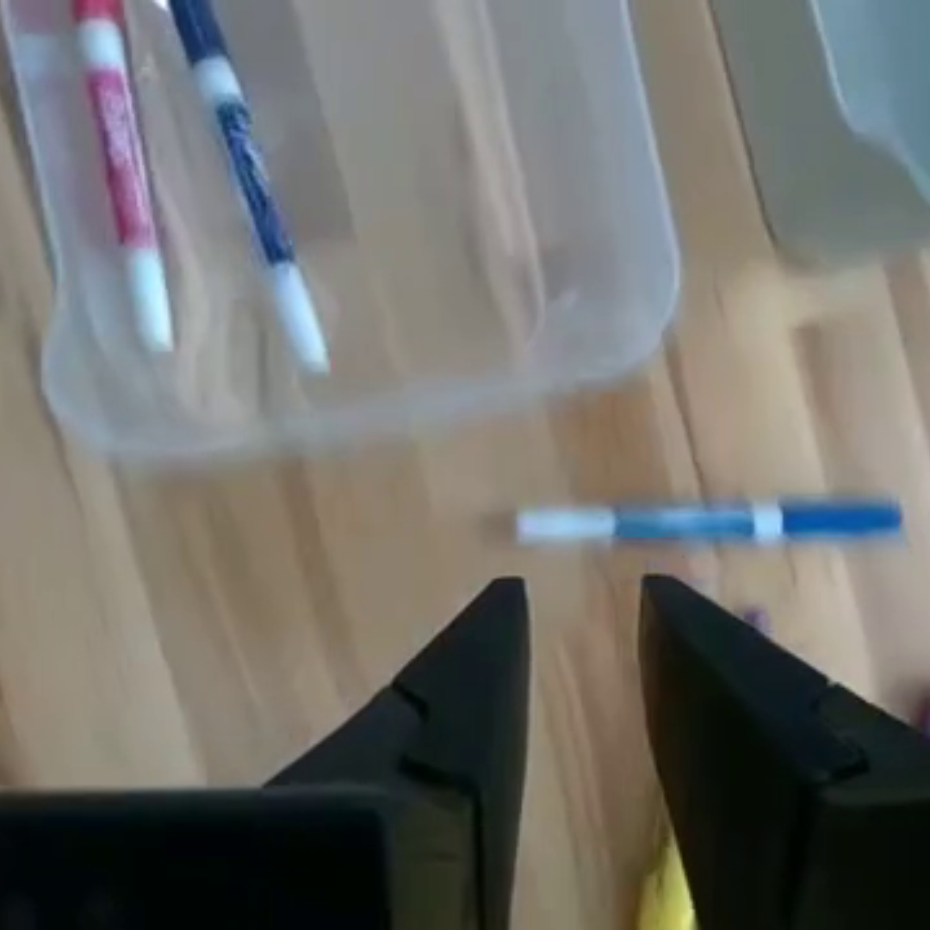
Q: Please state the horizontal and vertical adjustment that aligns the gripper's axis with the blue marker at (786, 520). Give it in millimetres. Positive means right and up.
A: [81, -60]
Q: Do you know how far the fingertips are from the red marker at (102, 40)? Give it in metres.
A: 0.220
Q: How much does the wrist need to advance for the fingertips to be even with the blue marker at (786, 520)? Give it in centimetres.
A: 16.1
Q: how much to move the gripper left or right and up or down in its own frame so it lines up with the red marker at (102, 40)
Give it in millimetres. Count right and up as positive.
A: [-124, 85]
